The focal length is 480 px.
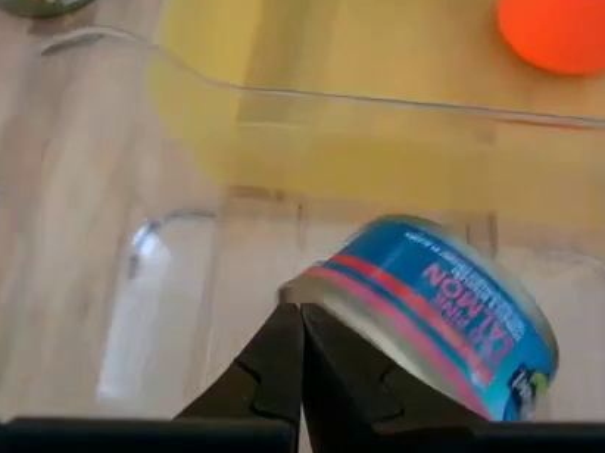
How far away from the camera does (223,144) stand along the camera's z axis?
0.631ft

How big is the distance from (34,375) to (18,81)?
0.16 metres

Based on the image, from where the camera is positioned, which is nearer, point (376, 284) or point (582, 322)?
point (376, 284)

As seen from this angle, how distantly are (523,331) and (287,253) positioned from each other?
11.4 centimetres

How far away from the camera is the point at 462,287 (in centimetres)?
13.1

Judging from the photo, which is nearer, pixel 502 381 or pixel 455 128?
pixel 502 381

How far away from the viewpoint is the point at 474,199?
214 millimetres

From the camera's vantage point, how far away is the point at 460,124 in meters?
0.25

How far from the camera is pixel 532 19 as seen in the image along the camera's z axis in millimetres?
247

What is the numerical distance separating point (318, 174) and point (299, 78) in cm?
7.7

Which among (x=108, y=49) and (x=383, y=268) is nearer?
(x=383, y=268)

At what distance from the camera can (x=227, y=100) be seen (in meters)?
0.25

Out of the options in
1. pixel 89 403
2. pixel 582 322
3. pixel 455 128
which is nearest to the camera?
pixel 89 403

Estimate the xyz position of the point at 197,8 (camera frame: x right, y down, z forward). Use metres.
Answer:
(-0.060, -0.125, 0.272)

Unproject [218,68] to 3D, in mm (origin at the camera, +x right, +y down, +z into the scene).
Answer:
(-46, -86, 259)

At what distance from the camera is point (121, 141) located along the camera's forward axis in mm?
242

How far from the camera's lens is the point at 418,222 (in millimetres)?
147

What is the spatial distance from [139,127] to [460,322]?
18.9 cm

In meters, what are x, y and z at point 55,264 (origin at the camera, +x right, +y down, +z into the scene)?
(-0.118, 0.018, 0.217)

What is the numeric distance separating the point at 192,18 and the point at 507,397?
245mm

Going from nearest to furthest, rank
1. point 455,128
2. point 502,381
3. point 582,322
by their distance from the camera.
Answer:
point 502,381 < point 582,322 < point 455,128

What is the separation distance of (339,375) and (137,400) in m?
0.16

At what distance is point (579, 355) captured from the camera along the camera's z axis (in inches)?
8.43
